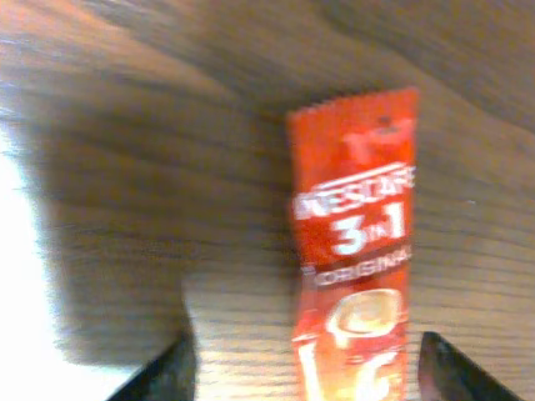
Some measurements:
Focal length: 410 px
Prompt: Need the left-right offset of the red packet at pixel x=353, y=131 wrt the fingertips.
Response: Something like 0.4 inches to the right.

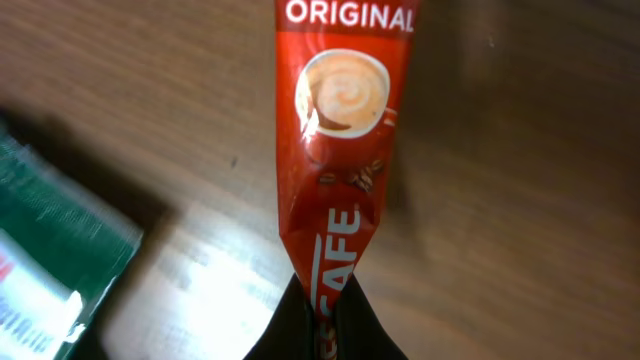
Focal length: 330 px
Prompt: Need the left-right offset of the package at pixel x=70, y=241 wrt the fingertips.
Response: Something like 4.5 inches to the left.

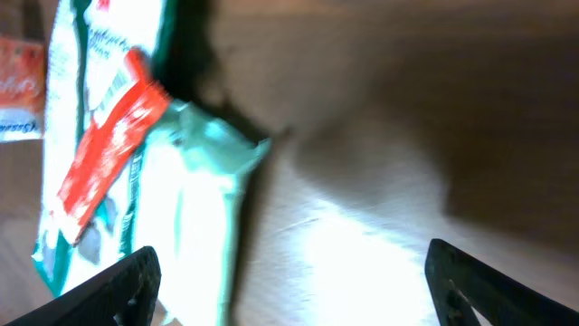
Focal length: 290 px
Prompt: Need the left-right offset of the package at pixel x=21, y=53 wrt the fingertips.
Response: Something like 7.6 inches to the left.

